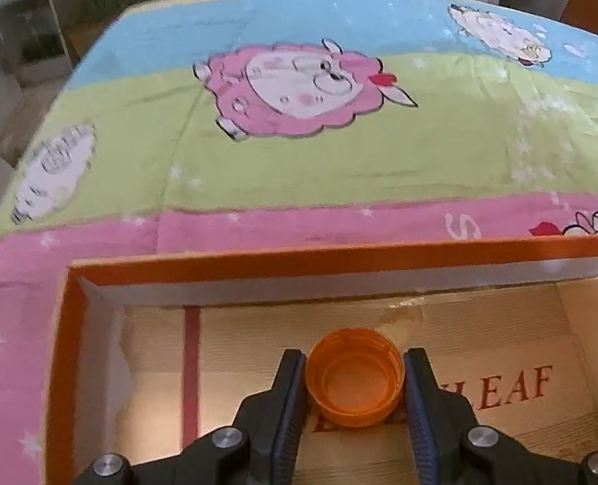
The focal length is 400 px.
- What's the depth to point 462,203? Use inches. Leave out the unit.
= 7
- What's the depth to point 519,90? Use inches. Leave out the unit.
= 9
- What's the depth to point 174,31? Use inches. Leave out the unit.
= 11
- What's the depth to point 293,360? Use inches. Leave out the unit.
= 4
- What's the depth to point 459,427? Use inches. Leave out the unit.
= 3
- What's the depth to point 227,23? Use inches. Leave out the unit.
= 11
